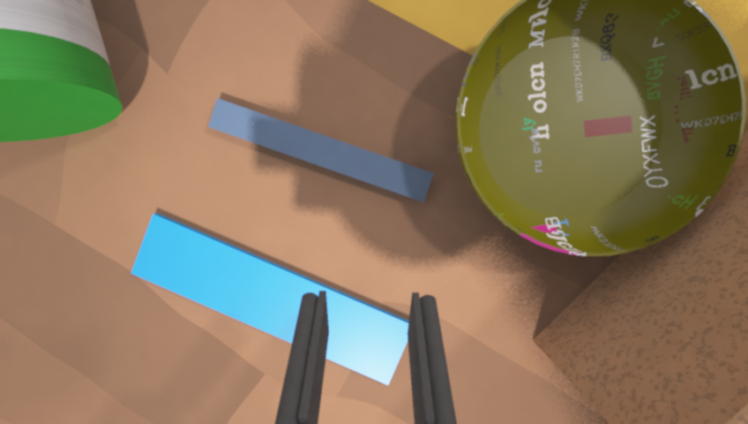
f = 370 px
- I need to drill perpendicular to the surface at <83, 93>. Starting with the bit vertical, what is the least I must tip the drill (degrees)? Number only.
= 90
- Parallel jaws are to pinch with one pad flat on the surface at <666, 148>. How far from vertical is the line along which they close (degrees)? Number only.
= 36
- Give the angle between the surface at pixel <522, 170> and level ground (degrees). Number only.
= 0
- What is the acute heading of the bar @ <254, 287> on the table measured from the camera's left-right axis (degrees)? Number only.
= 23
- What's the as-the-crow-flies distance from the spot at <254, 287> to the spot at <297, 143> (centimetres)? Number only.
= 6
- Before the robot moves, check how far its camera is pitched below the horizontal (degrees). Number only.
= 85
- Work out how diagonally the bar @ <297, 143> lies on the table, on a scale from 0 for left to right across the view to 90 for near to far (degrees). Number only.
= 19
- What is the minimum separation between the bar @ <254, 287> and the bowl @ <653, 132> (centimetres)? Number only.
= 6
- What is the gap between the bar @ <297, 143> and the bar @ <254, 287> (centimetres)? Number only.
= 4
